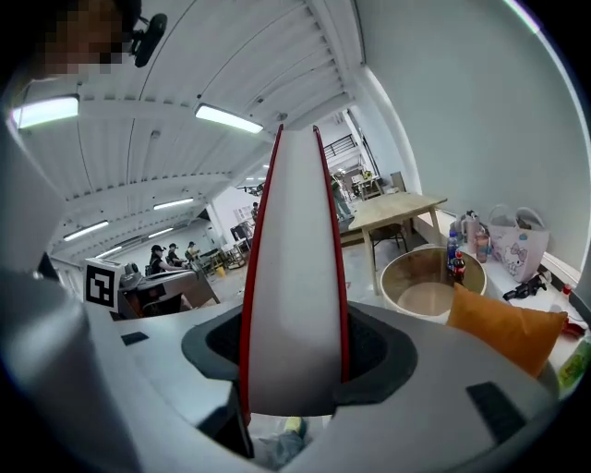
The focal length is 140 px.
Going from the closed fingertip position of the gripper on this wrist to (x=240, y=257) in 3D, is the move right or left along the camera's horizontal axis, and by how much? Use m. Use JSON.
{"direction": "left", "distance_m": 1.935}

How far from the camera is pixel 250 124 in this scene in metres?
1.771

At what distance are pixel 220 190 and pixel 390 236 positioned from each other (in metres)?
4.868

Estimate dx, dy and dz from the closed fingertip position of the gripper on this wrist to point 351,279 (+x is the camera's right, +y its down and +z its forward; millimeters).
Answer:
(680, 519, 1505)

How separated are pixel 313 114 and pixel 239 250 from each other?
174.51 inches

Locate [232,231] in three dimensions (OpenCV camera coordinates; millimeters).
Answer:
(-2399, -53, 4977)

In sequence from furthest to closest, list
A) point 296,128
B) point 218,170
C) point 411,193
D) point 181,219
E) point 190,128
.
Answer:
point 181,219 > point 218,170 > point 296,128 > point 190,128 > point 411,193

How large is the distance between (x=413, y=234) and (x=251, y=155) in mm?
3970

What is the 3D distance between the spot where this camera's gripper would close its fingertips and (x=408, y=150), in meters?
2.038

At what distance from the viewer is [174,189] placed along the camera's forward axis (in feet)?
9.844

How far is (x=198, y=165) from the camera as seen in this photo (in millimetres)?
2659

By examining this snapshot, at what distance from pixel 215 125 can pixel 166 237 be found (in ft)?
15.826

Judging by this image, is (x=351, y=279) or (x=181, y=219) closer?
(x=351, y=279)

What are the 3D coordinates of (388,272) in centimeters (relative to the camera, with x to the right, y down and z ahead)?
(61.3, 26.8, 82.2)

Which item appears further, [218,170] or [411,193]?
[218,170]

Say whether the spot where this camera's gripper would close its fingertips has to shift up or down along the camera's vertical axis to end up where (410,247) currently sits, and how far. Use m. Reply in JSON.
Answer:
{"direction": "down", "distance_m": 0.143}

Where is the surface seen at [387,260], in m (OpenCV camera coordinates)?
(1.167, 0.362, 1.605)

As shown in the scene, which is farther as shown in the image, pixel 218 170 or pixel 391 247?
pixel 218 170

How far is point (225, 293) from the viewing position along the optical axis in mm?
2684

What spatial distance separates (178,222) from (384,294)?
6498 mm

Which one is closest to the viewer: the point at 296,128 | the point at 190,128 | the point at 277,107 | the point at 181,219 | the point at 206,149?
the point at 190,128

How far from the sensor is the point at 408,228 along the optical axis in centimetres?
183.4

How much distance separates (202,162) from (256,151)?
4.403 feet

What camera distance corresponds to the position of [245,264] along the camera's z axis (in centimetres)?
436.4

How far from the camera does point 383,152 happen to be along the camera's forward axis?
207.3 cm

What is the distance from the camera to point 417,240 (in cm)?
163.9

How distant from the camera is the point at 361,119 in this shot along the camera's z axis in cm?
242.0
